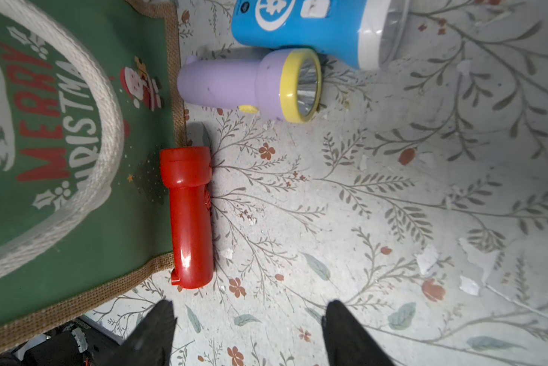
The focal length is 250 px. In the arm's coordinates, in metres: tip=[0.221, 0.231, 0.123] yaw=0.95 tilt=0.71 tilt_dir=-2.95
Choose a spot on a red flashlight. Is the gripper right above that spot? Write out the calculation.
Red flashlight: at (186, 170)
Where the gripper would land: (333, 242)
Error right in the image ≈ -0.111 m
Error up in the image ≈ 0.051 m
Image right, in the arm's axes = (cos(yaw), sin(yaw)) = (cos(0.95), sin(0.95)) = (0.582, 0.813)
Image up, in the arm's axes = (-sin(yaw), cos(yaw)) = (-0.813, 0.582)
Move = error right × image right + error up × image up = -0.111 × (0.582, 0.813) + 0.051 × (-0.813, 0.582) = (-0.106, -0.061) m
New position = tip + move = (0.221, 0.231) + (-0.106, -0.061) = (0.115, 0.170) m
Length of the move = √((-0.106)² + (-0.061)²) = 0.122 m
Lined up (within 0.02 m)? 0.122 ≥ 0.02, so no
